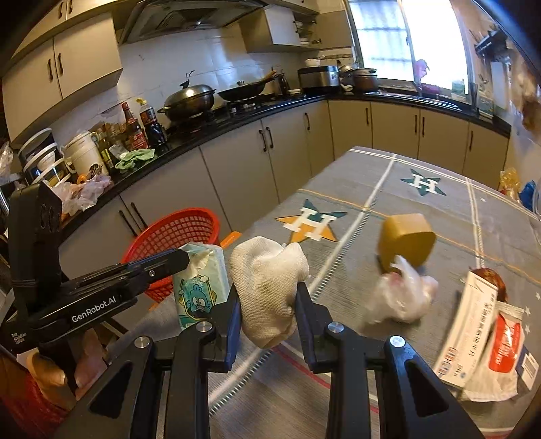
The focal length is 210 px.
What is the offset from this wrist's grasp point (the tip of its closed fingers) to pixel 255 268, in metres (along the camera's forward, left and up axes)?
(-0.014, 0.007, 0.016)

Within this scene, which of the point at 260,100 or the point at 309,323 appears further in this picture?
the point at 260,100

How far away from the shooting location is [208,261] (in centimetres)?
16.8

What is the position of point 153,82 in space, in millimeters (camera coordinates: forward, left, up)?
(886, 702, 933)

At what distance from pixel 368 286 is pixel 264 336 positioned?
14.8cm

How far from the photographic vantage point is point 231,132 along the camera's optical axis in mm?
889

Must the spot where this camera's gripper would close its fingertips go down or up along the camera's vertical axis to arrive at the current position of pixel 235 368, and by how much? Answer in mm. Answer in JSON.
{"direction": "down", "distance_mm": 93}

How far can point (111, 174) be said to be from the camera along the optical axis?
0.724 meters

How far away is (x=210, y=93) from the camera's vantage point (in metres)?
0.907

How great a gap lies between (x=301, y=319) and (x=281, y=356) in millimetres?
114

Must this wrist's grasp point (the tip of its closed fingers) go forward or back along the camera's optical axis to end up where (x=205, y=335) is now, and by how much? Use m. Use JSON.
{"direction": "back", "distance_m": 0.059}

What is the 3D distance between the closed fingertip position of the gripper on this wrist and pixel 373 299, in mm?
103

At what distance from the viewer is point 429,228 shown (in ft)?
0.557

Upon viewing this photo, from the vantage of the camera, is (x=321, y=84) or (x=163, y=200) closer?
(x=163, y=200)

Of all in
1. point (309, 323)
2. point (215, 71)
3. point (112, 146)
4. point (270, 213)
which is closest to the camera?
point (309, 323)

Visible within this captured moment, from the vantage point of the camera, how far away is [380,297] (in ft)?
0.503

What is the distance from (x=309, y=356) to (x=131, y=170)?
86.5 cm

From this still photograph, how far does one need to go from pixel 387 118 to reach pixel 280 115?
769 millimetres

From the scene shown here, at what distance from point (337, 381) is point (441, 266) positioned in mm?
248

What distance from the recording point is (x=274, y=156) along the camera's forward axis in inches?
45.30

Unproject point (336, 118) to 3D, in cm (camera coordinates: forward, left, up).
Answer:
(137.9, -55.1, 90.5)

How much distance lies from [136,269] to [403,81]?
7.165 ft

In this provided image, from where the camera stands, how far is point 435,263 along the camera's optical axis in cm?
20.0

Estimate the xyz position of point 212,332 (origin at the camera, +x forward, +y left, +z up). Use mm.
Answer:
(73, 21, -39)

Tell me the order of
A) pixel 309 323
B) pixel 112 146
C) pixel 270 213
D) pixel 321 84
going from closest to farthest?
pixel 309 323 < pixel 270 213 < pixel 112 146 < pixel 321 84

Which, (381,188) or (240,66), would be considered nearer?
(381,188)

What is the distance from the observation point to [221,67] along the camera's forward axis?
116.0 centimetres
